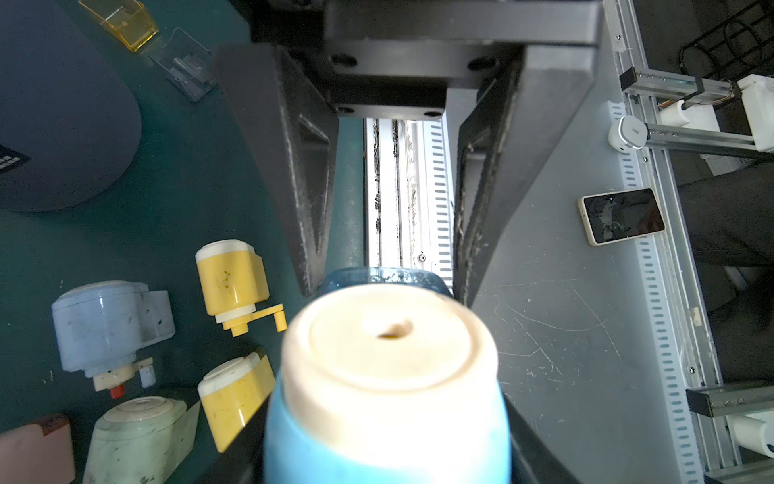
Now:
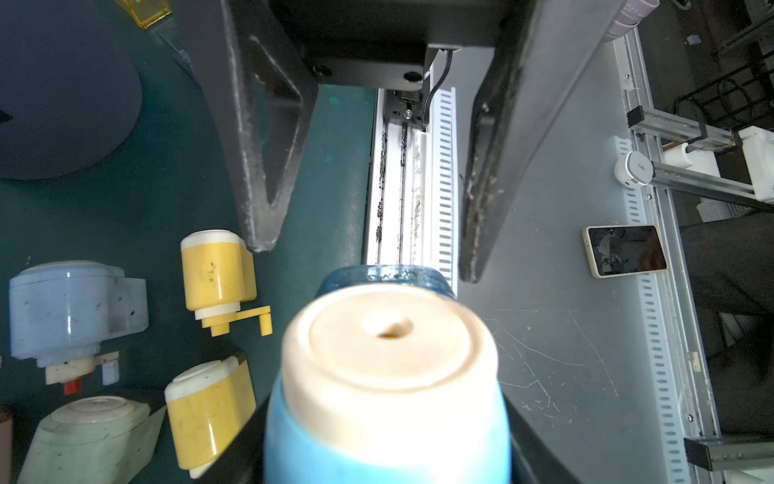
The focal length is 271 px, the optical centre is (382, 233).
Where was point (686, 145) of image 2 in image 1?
[682, 102]
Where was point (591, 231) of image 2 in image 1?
[587, 201]
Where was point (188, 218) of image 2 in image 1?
[198, 230]
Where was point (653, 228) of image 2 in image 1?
[651, 190]
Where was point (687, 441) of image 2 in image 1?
[689, 391]
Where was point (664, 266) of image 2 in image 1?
[662, 227]
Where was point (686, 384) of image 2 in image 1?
[687, 338]
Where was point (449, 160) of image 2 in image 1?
[441, 146]
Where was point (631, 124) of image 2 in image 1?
[625, 86]
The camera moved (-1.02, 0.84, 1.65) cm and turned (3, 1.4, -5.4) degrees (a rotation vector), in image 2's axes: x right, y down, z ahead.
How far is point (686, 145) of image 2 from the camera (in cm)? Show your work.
Same point in image 1: (682, 102)
Lens distortion: small, but non-square pixels can throw off triangulation
Estimated depth ≈ 52.9 cm
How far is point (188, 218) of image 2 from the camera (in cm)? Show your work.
Same point in image 1: (198, 230)
Lens distortion: small
Without the rotation = (198, 230) rotated by (-3, -1.4, 5.4) degrees = (189, 226)
Parallax in y = 226 - 218 = 8 px, too small to triangulate
Estimated depth ≈ 31.1 cm
